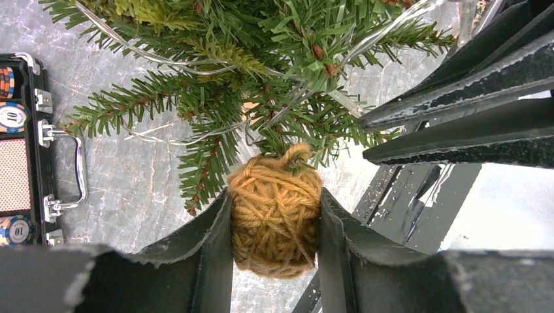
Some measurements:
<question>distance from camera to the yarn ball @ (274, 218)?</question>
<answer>The distance from the camera to the yarn ball @ (274, 218) comes out to 11 cm.</answer>
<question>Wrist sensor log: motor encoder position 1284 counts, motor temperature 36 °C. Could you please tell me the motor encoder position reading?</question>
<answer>The motor encoder position reading is 1284 counts.</answer>
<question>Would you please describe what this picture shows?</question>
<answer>A gripper's dark fingers are around a tan yarn-wrapped ball beside green artificial evergreen branches strung with clear wire, with a black case at the left and another pair of dark jaws at the upper right.</answer>
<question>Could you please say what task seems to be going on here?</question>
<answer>A gripper seems to be hanging a yarn ball ornament on an artificial Christmas tree, or taking it off.</answer>
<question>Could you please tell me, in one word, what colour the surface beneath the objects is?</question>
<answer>Grey</answer>
